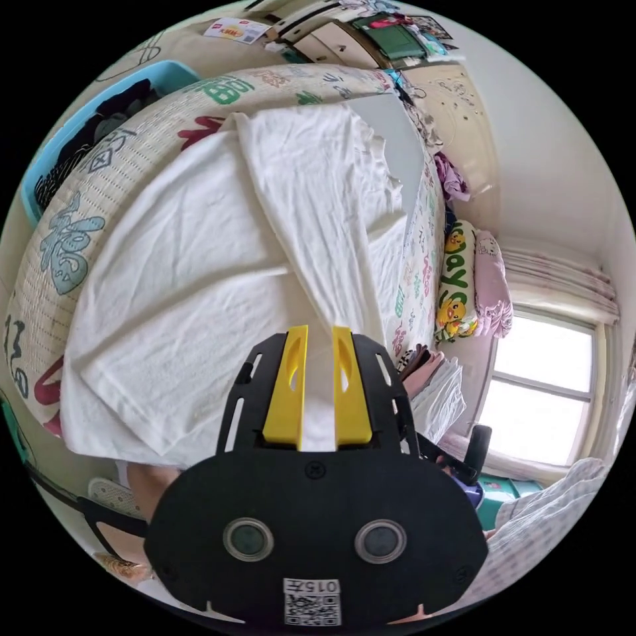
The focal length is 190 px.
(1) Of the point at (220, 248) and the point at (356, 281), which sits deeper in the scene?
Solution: the point at (356, 281)
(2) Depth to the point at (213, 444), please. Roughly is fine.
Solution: approx. 20 cm
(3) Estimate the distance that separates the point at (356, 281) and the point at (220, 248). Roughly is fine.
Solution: approx. 22 cm
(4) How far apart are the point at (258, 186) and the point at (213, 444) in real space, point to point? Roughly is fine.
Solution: approx. 32 cm
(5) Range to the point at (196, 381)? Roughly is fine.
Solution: approx. 17 cm
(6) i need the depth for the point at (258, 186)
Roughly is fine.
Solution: approx. 17 cm
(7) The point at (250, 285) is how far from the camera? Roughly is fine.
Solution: approx. 20 cm
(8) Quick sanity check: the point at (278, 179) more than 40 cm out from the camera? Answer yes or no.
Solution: no
